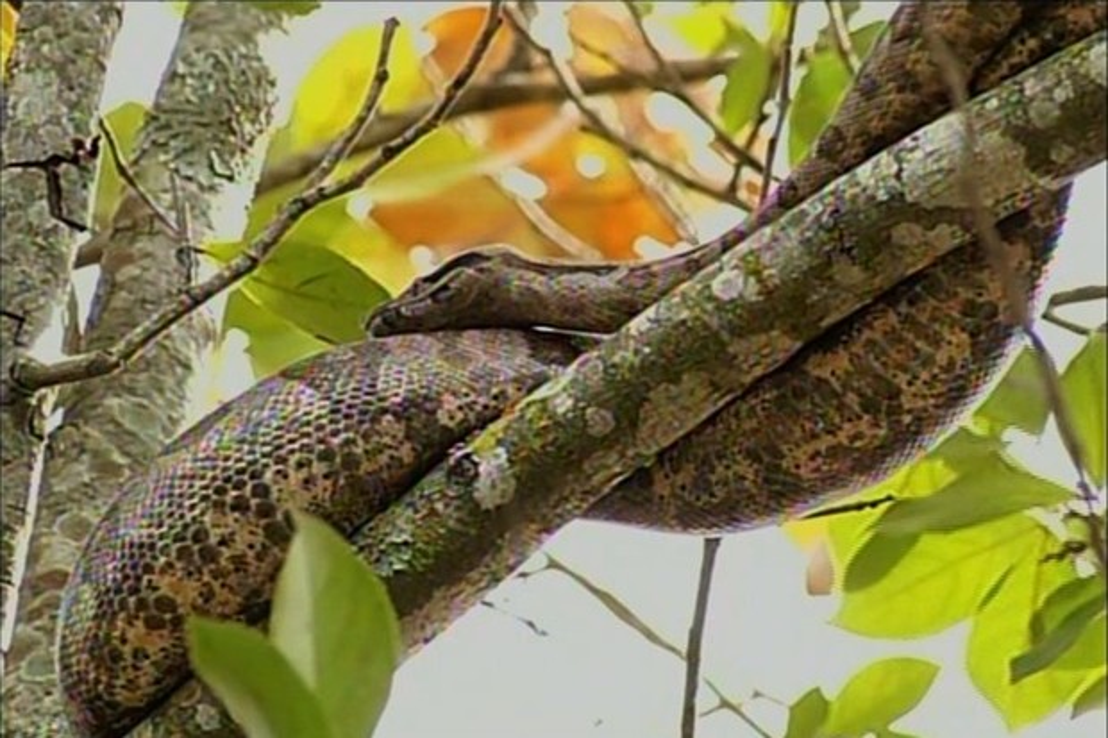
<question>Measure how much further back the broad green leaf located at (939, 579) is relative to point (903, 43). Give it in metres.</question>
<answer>About 0.22 m.</answer>
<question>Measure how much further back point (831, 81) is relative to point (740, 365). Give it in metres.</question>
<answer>About 0.66 m.</answer>
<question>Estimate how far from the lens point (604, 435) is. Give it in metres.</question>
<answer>About 1.37 m.</answer>
